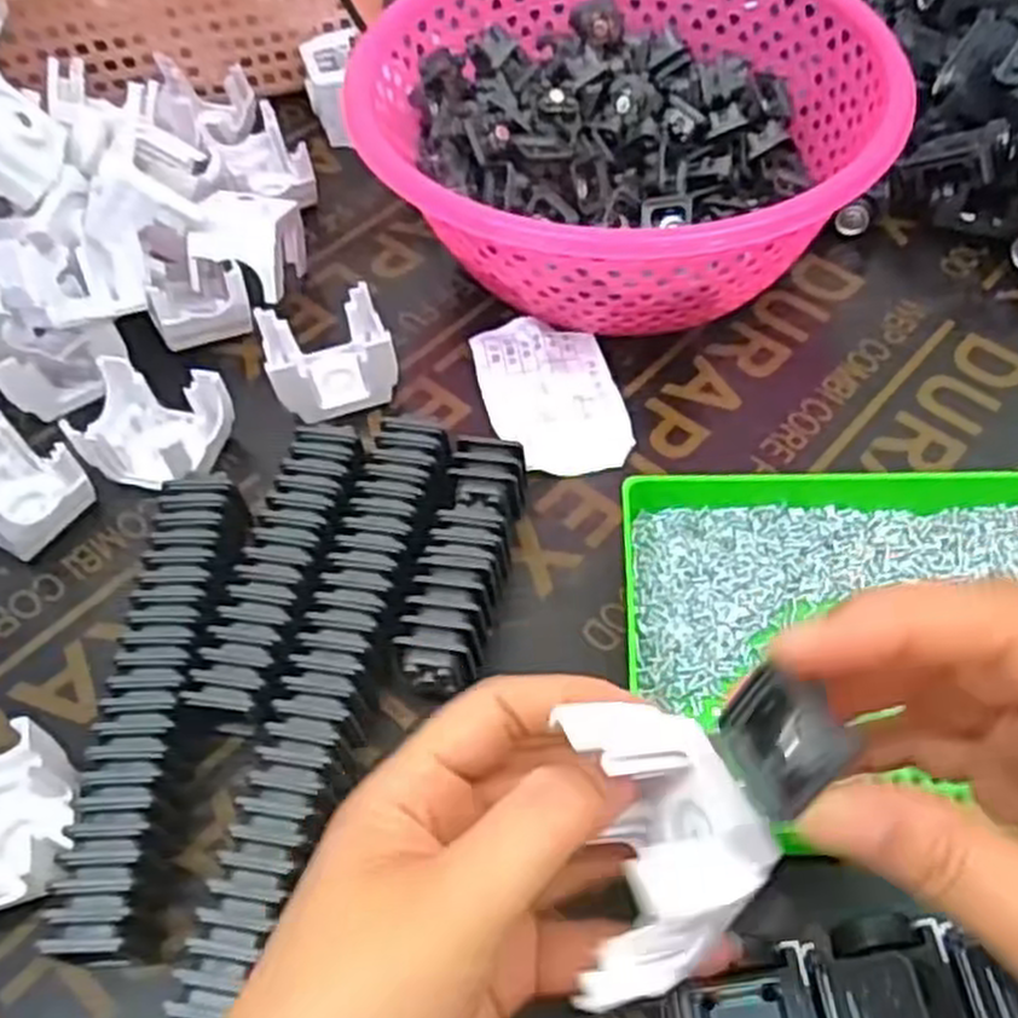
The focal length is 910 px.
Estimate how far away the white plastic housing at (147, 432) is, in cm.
41.0
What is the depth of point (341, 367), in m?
0.42
